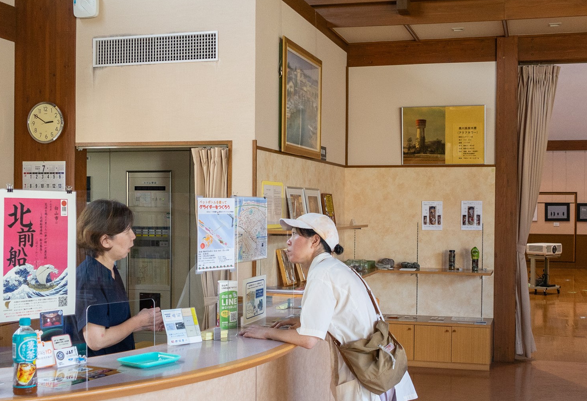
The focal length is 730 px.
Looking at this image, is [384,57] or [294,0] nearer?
[294,0]

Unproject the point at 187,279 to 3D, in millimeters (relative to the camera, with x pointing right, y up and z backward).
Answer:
(-487, -365, -3336)

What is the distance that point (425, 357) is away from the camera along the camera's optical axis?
7521 millimetres

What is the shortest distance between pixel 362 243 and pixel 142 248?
4918 mm

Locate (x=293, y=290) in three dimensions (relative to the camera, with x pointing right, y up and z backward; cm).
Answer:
(0, -58, -466)

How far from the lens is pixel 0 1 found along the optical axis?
5.58m

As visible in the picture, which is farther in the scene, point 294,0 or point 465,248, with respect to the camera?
point 465,248

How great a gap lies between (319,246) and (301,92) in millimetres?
3196

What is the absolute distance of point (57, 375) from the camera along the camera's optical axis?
99.1 inches

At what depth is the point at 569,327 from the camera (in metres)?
9.92

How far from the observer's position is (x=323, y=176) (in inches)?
281

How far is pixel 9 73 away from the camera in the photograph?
566 centimetres

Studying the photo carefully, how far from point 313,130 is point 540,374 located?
333 cm

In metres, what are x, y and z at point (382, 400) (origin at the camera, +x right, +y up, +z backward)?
(0.39, -0.87, -3.14)

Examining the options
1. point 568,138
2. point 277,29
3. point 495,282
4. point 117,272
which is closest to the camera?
point 117,272

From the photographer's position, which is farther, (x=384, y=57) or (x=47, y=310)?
(x=384, y=57)

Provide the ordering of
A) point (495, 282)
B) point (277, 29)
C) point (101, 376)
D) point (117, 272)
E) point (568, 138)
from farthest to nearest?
point (568, 138)
point (495, 282)
point (277, 29)
point (117, 272)
point (101, 376)

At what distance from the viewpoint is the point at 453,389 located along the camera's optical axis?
6.64 metres

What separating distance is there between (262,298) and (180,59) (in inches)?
90.0

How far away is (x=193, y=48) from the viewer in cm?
531

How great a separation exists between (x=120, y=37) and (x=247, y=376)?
3.29 metres

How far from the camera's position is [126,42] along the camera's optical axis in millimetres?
5466

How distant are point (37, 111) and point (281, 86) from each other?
1.90m
